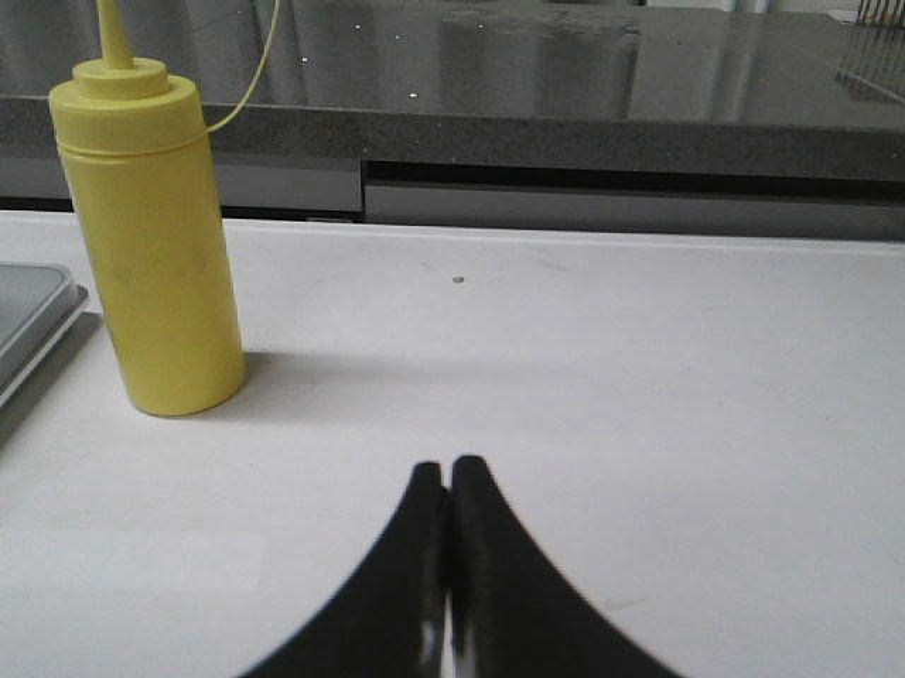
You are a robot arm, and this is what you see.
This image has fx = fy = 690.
Prompt: Depth of the bottle @ [133, 144] from the viewer?
Response: ~28.9 centimetres

Prompt: In this image, is the scale @ [43, 300] less than 80 centimetres from the tips of the fingers? Reply YES or NO.
Response: YES

Prompt: How far do I need to slide sideways to line up with the bottle @ [133, 144]?
Response: 13.4 centimetres to the left

Prompt: Please report the up or down distance, in the wrist camera image, between the gripper's pointing line and the bottle @ [133, 144].
Response: 3.8 centimetres up

